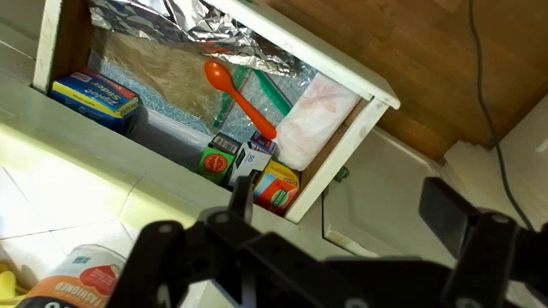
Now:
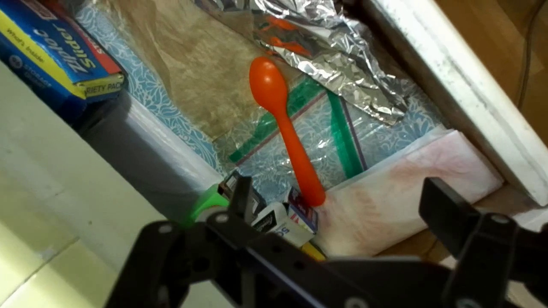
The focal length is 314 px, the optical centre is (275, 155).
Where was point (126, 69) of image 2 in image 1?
[137, 93]
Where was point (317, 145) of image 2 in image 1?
[260, 102]
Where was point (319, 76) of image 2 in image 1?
[243, 62]
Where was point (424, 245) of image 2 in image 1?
[332, 141]
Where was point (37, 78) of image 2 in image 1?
[95, 115]
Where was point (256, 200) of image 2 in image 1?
[236, 146]
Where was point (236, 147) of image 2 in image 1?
[215, 118]
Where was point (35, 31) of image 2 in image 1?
[85, 90]
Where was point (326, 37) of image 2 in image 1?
[234, 41]
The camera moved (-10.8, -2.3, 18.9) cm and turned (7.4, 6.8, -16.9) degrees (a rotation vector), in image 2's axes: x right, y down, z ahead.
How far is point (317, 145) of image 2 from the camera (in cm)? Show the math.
Same point in image 1: (260, 102)
Lens distortion: small
Without the rotation = (260, 102) rotated by (-7.4, -6.8, 16.9) degrees = (233, 135)
Parallax in x = 233 - 317 = -84 px
Pixels from centre = 233 - 275 = -42 px
Depth = (focal length × move right - pixels from centre × move ahead) / parallax = (314 × (-10.8) - (-42) × 18.9) / (-84) = (-3391.2 - (-793.8)) / (-84) = -2597.4 / (-84) = 30.9 cm
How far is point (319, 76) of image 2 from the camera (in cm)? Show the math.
Same point in image 1: (243, 62)
Lens distortion: small
Without the rotation = (243, 62) rotated by (-7.4, -6.8, 16.9) degrees = (229, 93)
Parallax in x = 229 - 319 = -90 px
Pixels from centre = 229 - 275 = -46 px
Depth = (focal length × move right - pixels from centre × move ahead) / parallax = (314 × (-10.8) - (-46) × 18.9) / (-90) = (-3391.2 - (-869.4)) / (-90) = -2521.8 / (-90) = 28.0 cm
